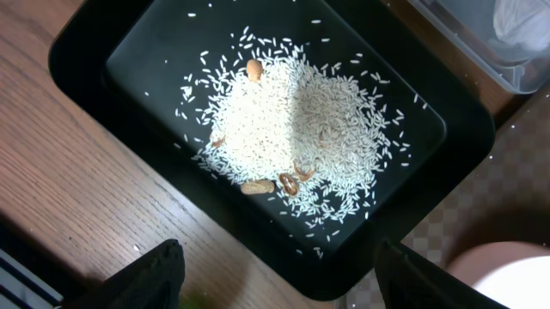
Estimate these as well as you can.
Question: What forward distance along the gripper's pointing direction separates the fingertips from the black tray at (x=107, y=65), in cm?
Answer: 16.0 cm

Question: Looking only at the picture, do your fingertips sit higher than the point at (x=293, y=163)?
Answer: no

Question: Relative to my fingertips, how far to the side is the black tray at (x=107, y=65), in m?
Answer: 0.135 m to the left

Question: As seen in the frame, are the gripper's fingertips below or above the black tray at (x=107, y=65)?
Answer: below

